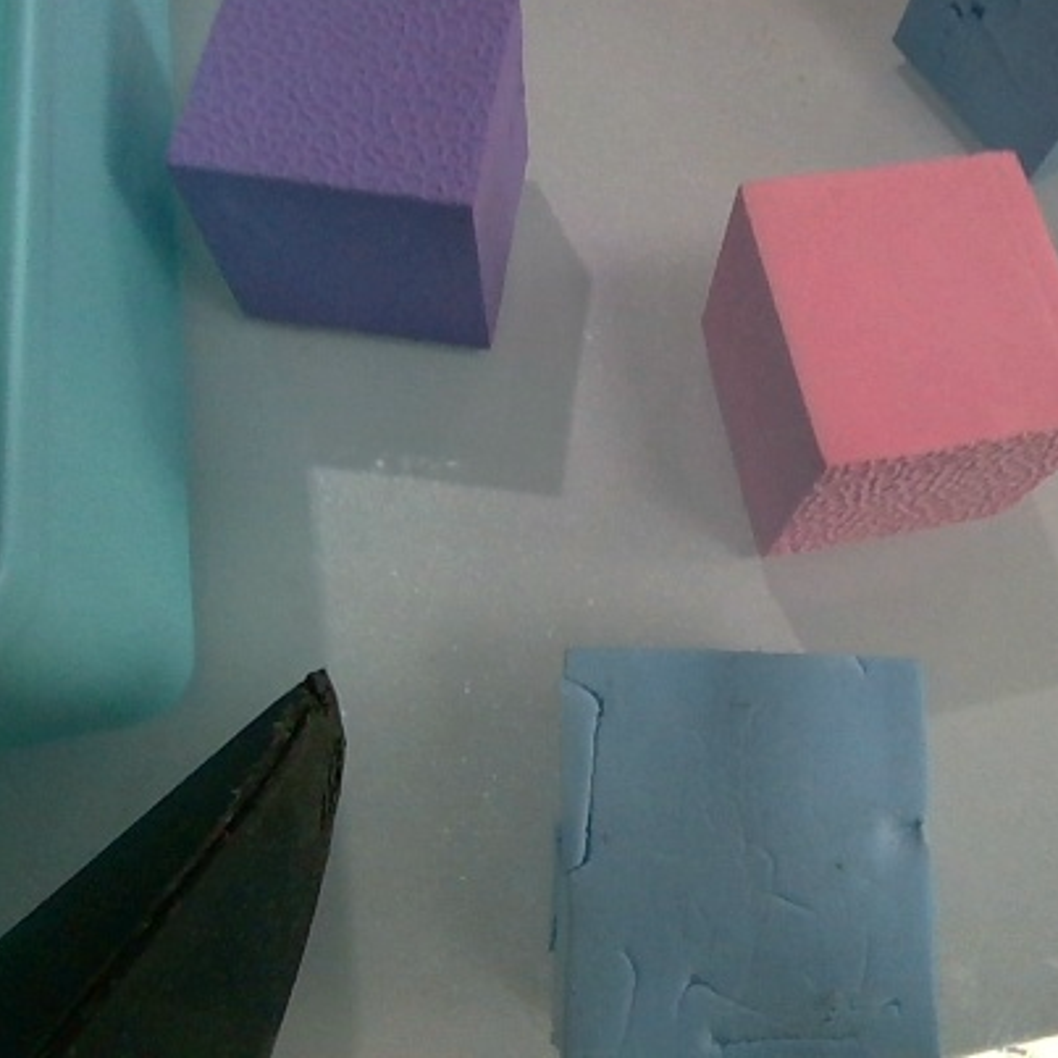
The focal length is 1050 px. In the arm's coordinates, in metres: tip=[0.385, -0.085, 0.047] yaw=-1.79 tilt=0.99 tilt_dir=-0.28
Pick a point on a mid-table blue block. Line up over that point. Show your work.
Mid-table blue block: pixel (741, 828)
Spot straight below the gripper: (655, 775)
Gap right in the image ~ 0.014 m
Gap up in the image ~ -0.007 m
Image right, in the arm's axes = (cos(yaw), sin(yaw)) = (cos(-1.79), sin(-1.79)) = (-0.217, -0.976)
Image up, in the arm's axes = (-sin(yaw), cos(yaw)) = (0.976, -0.217)
Move = gap right * image right + gap up * image up = 0.014 * (-0.217, -0.976) + (-0.007) * (0.976, -0.217) = (-0.010, -0.012) m
New position = tip + move = (0.385, -0.085) + (-0.010, -0.012) = (0.375, -0.097) m
Length of the move = sqrt((-0.010)**2 + (-0.012)**2) = 0.016 m
Lined up already (within 0.02 m)? 0.016 < 0.02, so yes
